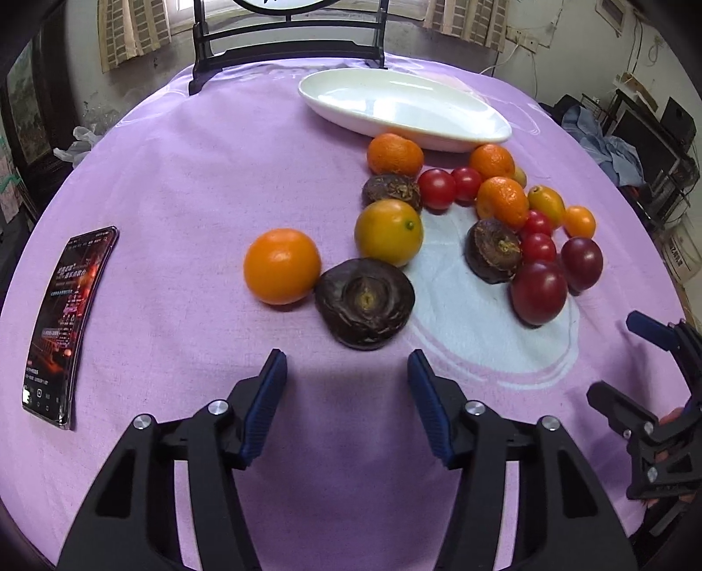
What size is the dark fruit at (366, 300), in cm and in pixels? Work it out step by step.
True size: about 4.3 cm
Opposite edges: (326, 324), (407, 278)
Size in the image = sqrt((407 - 326)^2 + (324 - 278)^2) = 93 px
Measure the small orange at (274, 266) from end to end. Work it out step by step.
True size: about 3.7 cm
Opposite edges: (243, 266), (320, 266)
Size in the image = 320 - 243 = 77 px
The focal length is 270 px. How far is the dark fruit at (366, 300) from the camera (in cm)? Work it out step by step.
Depth = focal length * true size / size in the image = 270 * 4.3 / 93 = 12.5 cm
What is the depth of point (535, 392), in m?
0.12
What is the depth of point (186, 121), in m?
0.24
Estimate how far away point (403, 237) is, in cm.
12.9
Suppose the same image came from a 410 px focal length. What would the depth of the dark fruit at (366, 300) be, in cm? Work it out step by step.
Depth = focal length * true size / size in the image = 410 * 4.3 / 93 = 19.0 cm
